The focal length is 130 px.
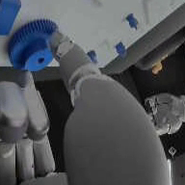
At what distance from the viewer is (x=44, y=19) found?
111 millimetres

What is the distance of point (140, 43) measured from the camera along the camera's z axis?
428 mm

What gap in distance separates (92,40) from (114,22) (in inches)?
1.68

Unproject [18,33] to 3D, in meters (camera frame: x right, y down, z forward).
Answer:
(-0.064, -0.045, 0.100)

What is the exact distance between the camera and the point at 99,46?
24.8cm

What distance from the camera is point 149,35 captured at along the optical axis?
406 mm

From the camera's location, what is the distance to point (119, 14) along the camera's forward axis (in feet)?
0.585

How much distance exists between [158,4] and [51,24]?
18.8 centimetres

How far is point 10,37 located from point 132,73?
8.110 feet

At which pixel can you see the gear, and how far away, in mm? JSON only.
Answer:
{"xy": [32, 45], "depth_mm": 109}

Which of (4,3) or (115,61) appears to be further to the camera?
(115,61)

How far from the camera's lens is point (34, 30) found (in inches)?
4.04

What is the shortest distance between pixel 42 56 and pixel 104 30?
4.58 inches

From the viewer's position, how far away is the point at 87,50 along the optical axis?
230 mm

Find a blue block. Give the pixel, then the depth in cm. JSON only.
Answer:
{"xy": [4, 4], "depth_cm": 4.9}

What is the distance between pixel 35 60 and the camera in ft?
0.389

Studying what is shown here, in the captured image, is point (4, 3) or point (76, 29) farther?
point (76, 29)

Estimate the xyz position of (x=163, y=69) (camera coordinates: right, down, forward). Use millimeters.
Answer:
(1289, -337, 2224)

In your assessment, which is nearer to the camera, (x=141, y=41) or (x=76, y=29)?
(x=76, y=29)
